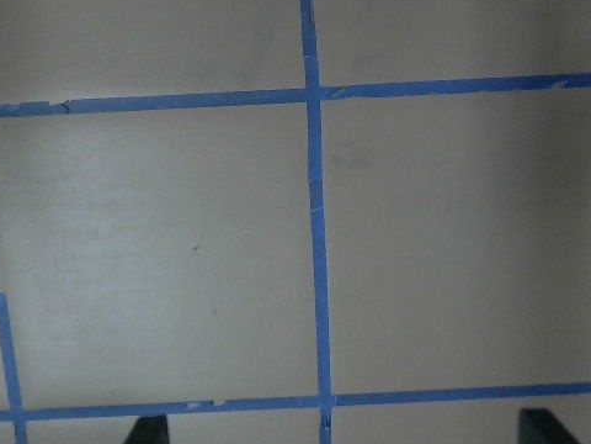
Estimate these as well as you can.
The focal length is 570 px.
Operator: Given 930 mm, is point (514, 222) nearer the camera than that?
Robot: yes
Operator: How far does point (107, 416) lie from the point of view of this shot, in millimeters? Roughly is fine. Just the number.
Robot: 463
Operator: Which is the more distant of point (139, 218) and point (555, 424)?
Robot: point (139, 218)
